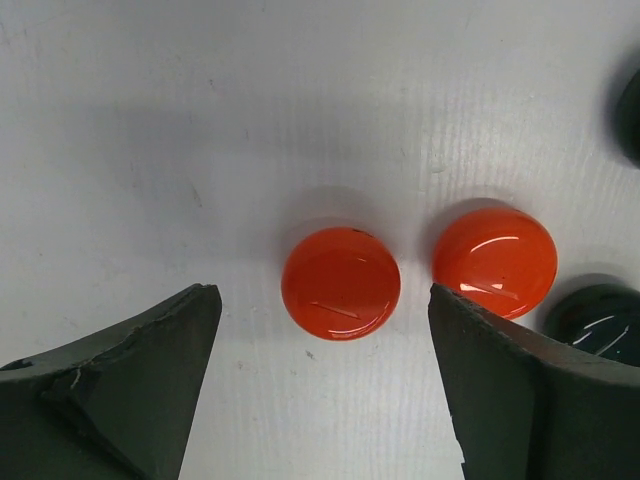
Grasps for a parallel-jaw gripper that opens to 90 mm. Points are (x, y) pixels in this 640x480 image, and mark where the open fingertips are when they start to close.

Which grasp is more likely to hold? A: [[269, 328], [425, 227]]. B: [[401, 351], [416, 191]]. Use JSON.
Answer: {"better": "A", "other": "slips"}

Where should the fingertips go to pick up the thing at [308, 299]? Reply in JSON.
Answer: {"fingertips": [[336, 356], [345, 180]]}

